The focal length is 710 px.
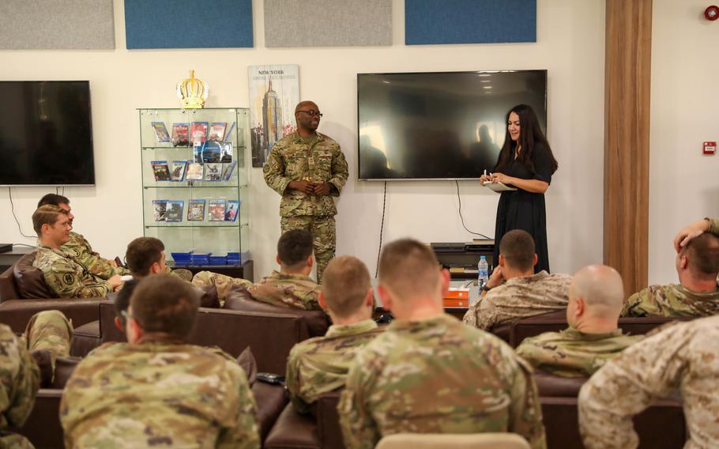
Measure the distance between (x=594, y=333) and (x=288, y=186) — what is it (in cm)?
404

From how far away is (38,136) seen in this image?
20.8ft

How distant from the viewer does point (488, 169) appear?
6.18 metres

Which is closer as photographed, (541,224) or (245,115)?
(541,224)

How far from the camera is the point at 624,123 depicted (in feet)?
18.7

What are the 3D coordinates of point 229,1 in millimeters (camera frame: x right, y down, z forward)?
(-1126, -1927, 6176)

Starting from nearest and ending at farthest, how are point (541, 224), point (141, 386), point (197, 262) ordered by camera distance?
point (141, 386) < point (541, 224) < point (197, 262)

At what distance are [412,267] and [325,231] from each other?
4.27 metres

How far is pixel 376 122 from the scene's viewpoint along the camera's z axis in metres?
6.16

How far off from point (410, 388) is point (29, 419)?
1200mm

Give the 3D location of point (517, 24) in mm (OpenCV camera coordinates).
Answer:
(1324, -1675, 5984)

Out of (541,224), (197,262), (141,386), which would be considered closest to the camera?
(141,386)

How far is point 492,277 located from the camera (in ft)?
11.4

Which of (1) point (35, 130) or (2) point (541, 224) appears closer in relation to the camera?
(2) point (541, 224)

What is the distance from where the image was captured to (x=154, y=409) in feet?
5.35

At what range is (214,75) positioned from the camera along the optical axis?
625 centimetres

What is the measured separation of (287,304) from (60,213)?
200 centimetres

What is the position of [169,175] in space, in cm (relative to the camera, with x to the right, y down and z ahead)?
(-164, -42, 616)

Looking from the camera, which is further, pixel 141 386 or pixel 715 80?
pixel 715 80

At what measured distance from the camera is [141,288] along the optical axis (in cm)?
180

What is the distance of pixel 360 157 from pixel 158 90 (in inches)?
74.5

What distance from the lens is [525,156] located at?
5.08 metres

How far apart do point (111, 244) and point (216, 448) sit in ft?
16.9
